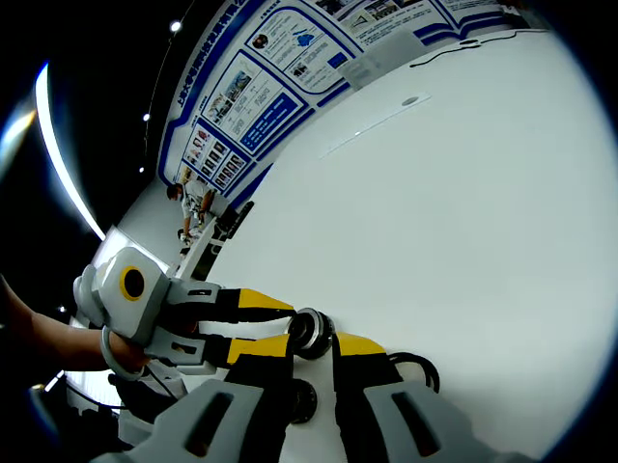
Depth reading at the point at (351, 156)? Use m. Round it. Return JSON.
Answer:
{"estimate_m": 0.33}
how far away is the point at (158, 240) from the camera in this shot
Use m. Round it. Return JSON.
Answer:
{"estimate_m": 3.46}
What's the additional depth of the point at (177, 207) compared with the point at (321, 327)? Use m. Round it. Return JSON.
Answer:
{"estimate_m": 3.67}
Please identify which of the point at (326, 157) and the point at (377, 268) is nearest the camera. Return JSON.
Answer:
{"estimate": "point at (377, 268)"}
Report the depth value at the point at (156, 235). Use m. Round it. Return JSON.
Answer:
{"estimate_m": 3.45}
